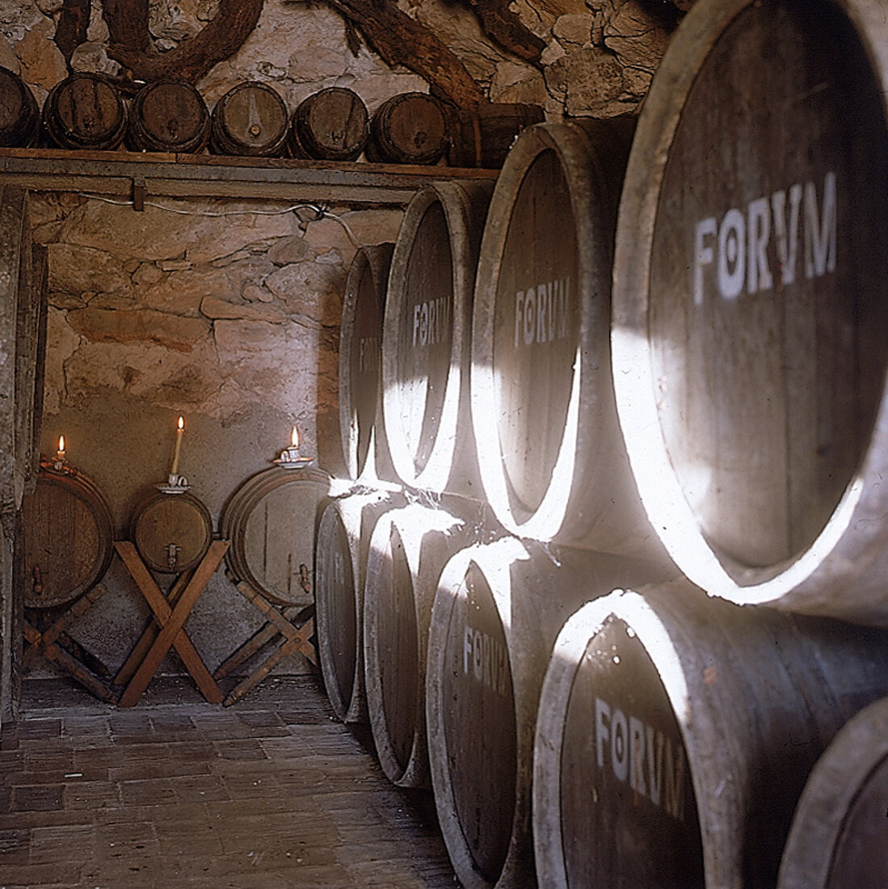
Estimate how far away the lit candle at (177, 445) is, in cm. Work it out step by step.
Edges: (182, 415), (173, 475)
Actual size ≈ 28.0 cm
Apparent size = √((182 - 173)² + (475 - 415)²) = 61 px
Focal length ≈ 1060 px
Distance = focal length × actual size / apparent size = 1060 × 28.0 / 61 = 486.6 cm
